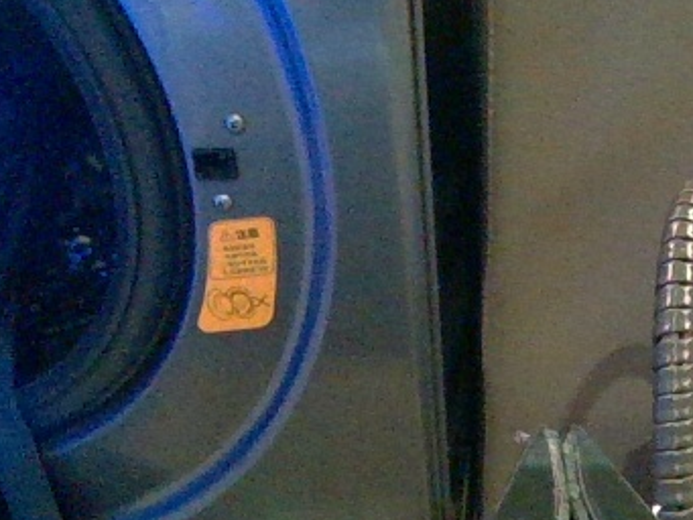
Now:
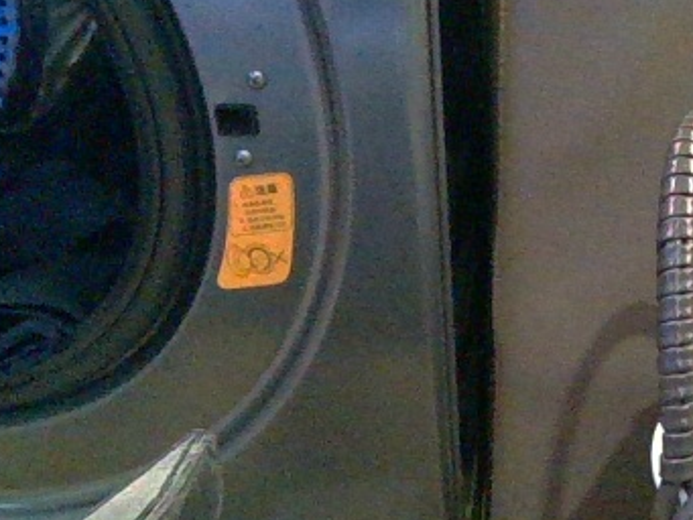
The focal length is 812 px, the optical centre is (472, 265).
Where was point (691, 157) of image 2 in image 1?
[690, 233]
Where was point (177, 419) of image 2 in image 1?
[159, 459]
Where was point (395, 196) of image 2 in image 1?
[380, 239]
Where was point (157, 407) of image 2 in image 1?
[138, 447]
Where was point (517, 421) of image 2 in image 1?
[508, 459]
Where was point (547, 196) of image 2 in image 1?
[538, 237]
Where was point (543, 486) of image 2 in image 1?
hidden
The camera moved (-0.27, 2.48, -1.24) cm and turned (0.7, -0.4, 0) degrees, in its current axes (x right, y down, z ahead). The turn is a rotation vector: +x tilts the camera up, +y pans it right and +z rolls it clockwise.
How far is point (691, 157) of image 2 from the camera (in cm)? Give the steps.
Same point in image 1: (690, 233)
Lens distortion: small
With the camera's turn undone = (690, 233) rotated by (-0.7, 0.4, 0) degrees = (696, 243)
Shift in y = 243 - 157 = 86 px
Pixels from centre = 243 - 265 = -22 px
Depth = (focal length * move down - pixels from centre * move ahead) / shift = (812 * 2.48 - (-22) * (-1.24)) / 86 = (2013.76 - 27.28) / 86 = 1986.48 / 86 = 23.1 cm
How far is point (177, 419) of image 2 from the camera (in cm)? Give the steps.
Same point in image 1: (159, 459)
Lens distortion: small
With the camera's turn undone = (159, 459) rotated by (-0.7, 0.4, 0) degrees = (165, 469)
Shift in y = 469 - 419 = 50 px
Pixels from centre = 469 - 265 = 204 px
Depth = (focal length * move down - pixels from centre * move ahead) / shift = (812 * 2.48 - 204 * (-1.24)) / 50 = (2013.76 - (-252.96)) / 50 = 2266.72 / 50 = 45.3 cm
